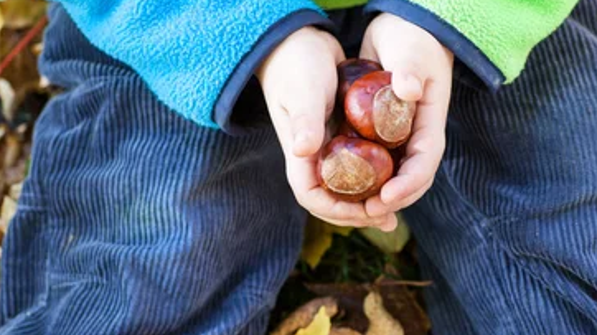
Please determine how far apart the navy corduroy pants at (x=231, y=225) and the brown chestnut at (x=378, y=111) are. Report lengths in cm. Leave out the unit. 13.9
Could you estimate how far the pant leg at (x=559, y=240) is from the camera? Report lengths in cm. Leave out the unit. 82.1
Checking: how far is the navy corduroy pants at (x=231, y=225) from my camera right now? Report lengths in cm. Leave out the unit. 84.3
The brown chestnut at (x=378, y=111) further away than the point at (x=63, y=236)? no
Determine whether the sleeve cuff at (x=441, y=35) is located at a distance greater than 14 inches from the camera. yes
